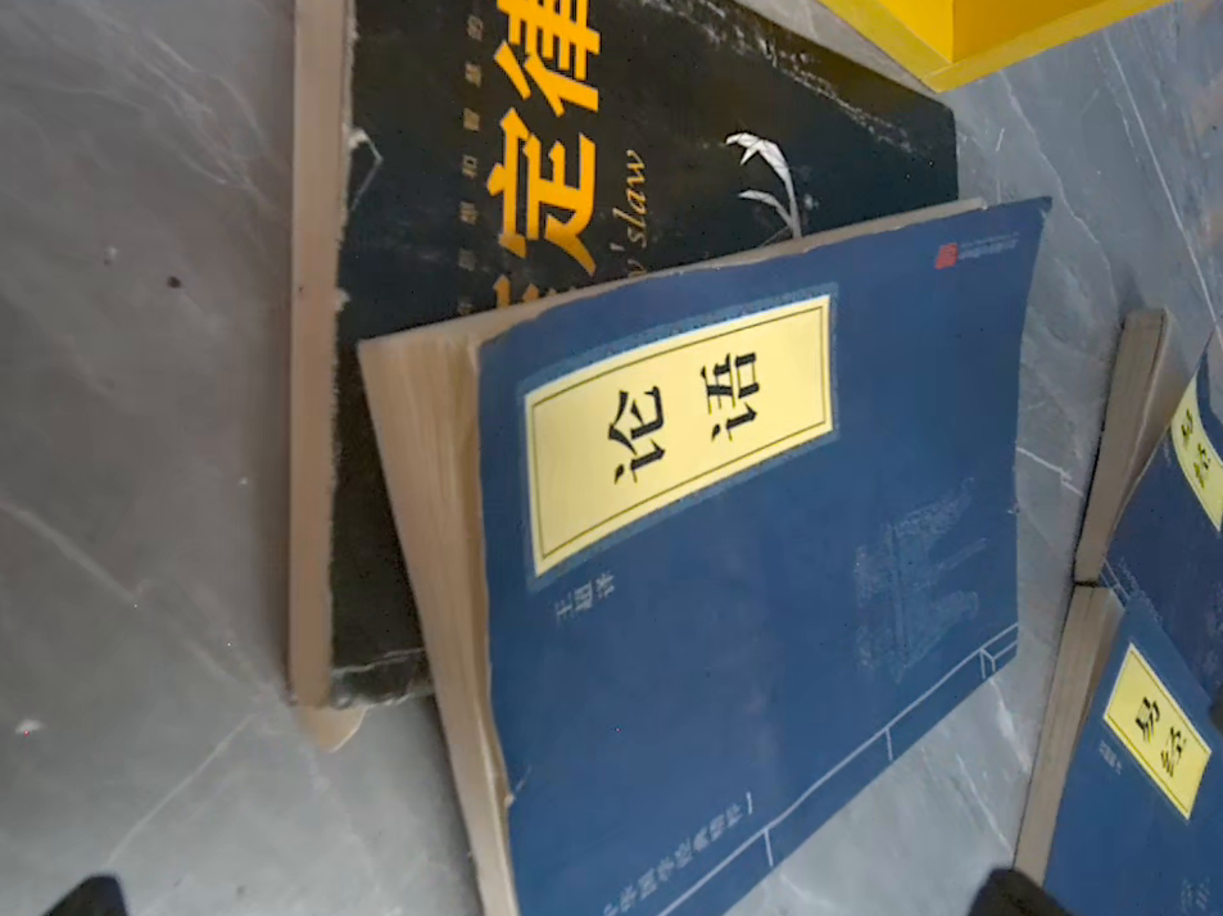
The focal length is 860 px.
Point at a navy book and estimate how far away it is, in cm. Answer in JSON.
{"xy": [1172, 828], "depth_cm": 35.3}
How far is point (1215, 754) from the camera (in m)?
0.372
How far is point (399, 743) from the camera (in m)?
0.166
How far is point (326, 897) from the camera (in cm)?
15.5
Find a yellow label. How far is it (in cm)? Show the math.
Pixel: (710, 400)
Endpoints: (640, 347), (709, 488)
Span in the image = √((709 − 640)² + (488 − 347)²) = 157 px
Actual span ≈ 3.2 cm
Distance from the camera = focal length × actual span ÷ span in the image = 860 × 3.2 ÷ 157 = 17.5 cm
